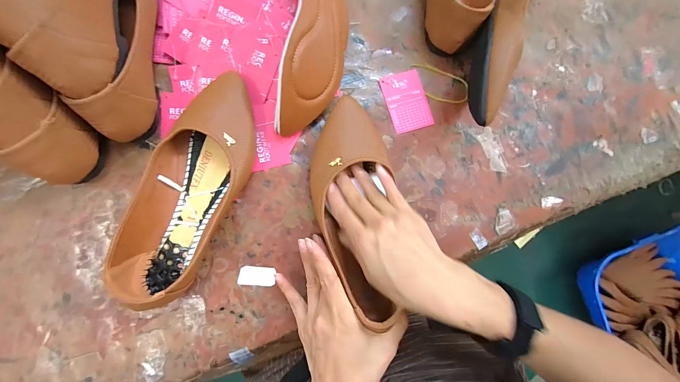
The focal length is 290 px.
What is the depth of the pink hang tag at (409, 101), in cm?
37.2
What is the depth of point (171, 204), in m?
0.28
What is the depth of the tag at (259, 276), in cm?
32.7
